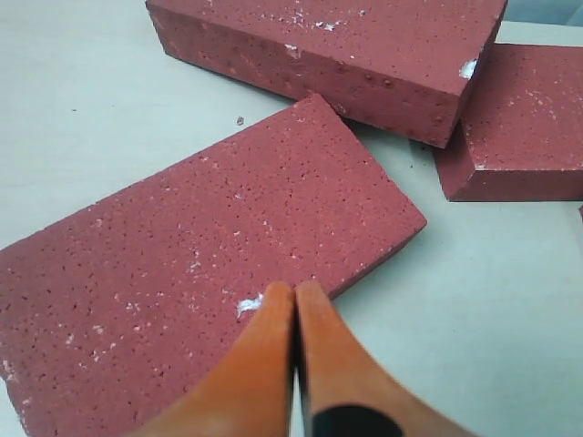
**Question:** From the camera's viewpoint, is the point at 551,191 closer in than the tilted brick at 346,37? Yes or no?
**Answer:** No

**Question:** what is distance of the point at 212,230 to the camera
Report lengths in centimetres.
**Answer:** Roughly 25.9 centimetres from the viewpoint.

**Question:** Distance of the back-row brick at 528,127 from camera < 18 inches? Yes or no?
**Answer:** Yes

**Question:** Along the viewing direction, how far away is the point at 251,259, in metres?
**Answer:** It's about 0.255 metres away.

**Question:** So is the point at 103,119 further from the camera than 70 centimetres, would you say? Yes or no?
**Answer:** No

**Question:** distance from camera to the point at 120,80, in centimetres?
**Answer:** 36.2 centimetres or so.

